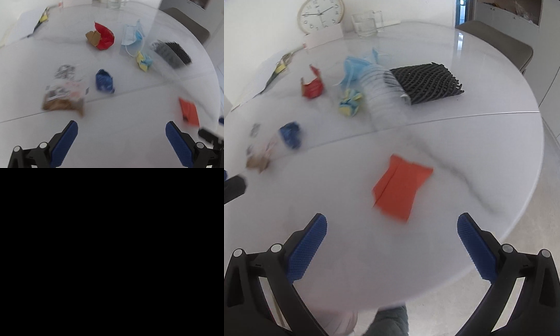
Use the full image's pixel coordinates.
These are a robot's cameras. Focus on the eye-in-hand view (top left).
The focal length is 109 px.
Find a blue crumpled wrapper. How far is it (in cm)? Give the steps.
Position in the image: (104, 80)
Opposite edges: (101, 69), (106, 93)
Size in pixels = √((106 - 101)² + (93 - 69)²) = 25 px
Actual size ≈ 5.3 cm
Distance = focal length · actual size / size in pixels = 109 · 5.3 / 25 = 23.1 cm
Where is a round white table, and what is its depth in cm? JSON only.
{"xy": [123, 155], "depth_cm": 17.6}
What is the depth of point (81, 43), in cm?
29.6
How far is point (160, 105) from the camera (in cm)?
23.8
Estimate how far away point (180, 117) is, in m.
0.23
